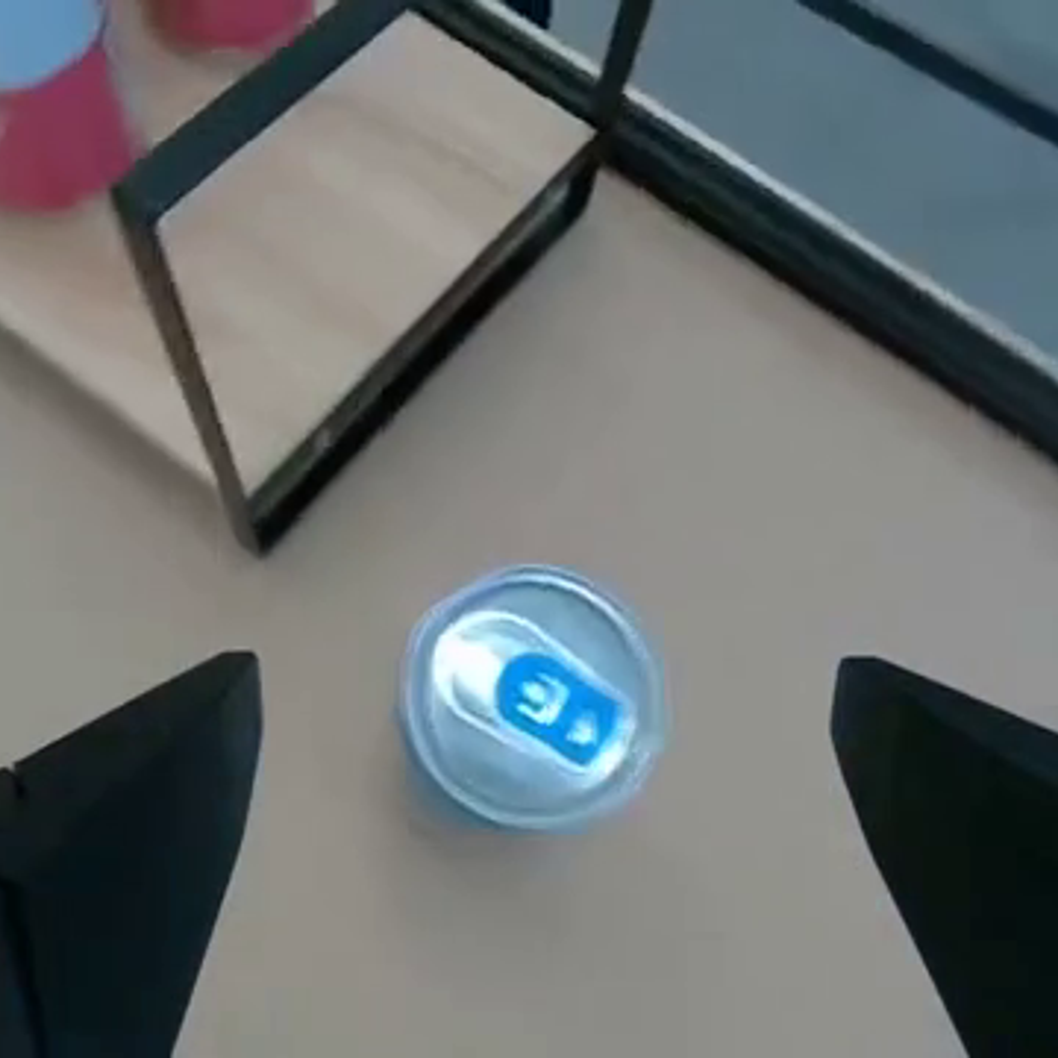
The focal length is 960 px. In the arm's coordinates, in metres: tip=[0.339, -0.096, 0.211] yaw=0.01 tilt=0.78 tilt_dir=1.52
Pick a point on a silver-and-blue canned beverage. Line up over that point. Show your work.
Silver-and-blue canned beverage: pixel (533, 709)
Going straight down, the gripper lands at: (495, 808)
Offset right in the image: about 0.007 m
Offset up in the image: about 0.019 m
Image right, in the arm's axes = (cos(yaw), sin(yaw)) = (cos(0.01), sin(0.01)) = (1.000, 0.010)
Image up, in the arm's axes = (-sin(yaw), cos(yaw)) = (-0.010, 1.000)
Move = offset right * image right + offset up * image up = 0.007 * (1.000, 0.010) + 0.019 * (-0.010, 1.000) = (0.007, 0.019) m
Target = tip + move = (0.339, -0.096) + (0.007, 0.019) = (0.346, -0.077) m
Length of the move = sqrt(0.007^2 + 0.019^2) = 0.02025 m
Lined up to begin with (within 0.02 m)? 0.02025 >= 0.02, so no
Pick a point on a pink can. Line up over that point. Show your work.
Pink can: pixel (13, 57)
Going straight down, the gripper lands at: (495, 808)
Offset right in the image: about -0.130 m
Offset up in the image: about 0.196 m
Image right, in the arm's axes = (cos(yaw), sin(yaw)) = (cos(0.01), sin(0.01)) = (1.000, 0.010)
Image up, in the arm's axes = (-sin(yaw), cos(yaw)) = (-0.010, 1.000)
Move = offset right * image right + offset up * image up = -0.130 * (1.000, 0.010) + 0.196 * (-0.010, 1.000) = (-0.132, 0.195) m
Target = tip + move = (0.339, -0.096) + (-0.132, 0.195) = (0.207, 0.099) m
Length of the move = sqrt((-0.132)^2 + 0.195^2) = 0.235 m
Lined up to begin with (within 0.02 m)? 0.235 >= 0.02, so no
